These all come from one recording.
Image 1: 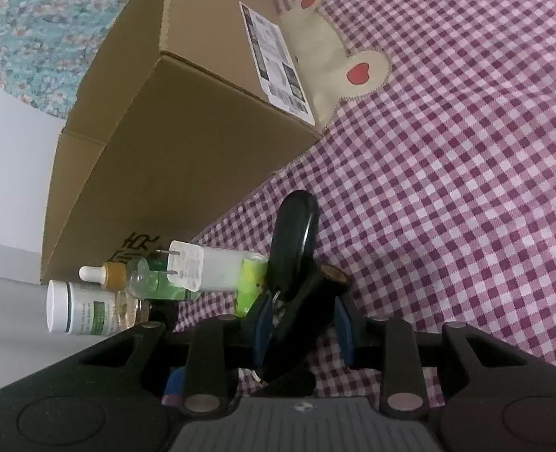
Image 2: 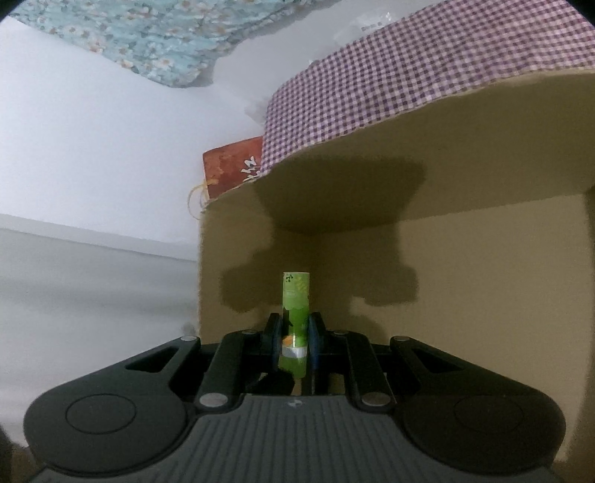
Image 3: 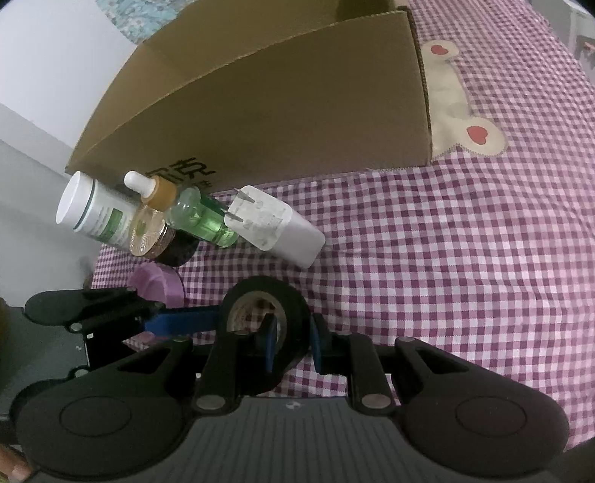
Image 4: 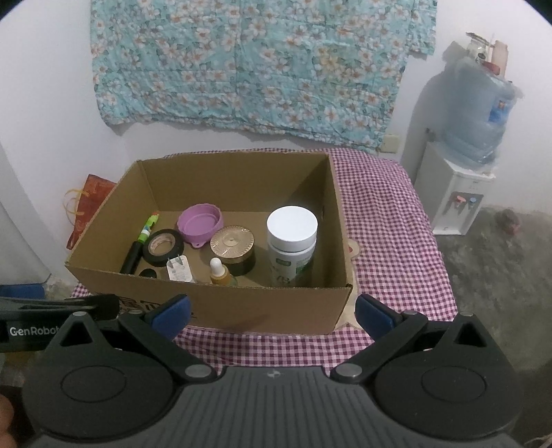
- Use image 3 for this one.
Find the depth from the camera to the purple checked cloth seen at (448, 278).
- 142 mm
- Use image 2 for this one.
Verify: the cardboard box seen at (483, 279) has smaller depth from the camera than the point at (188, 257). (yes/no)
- yes
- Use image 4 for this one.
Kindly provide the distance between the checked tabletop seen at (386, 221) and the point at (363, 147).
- 663 mm
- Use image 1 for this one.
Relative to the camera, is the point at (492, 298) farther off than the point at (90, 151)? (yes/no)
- no
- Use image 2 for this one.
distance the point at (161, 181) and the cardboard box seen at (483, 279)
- 776 mm
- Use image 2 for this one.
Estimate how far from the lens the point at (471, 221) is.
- 159 mm
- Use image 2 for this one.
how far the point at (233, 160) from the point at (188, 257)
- 452 mm
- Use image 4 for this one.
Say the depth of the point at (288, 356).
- 269 mm
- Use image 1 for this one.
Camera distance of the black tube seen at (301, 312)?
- 149 mm
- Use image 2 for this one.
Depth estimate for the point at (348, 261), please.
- 229 mm
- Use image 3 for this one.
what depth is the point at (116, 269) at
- 285 mm
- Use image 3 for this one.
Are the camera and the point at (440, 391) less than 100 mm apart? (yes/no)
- yes
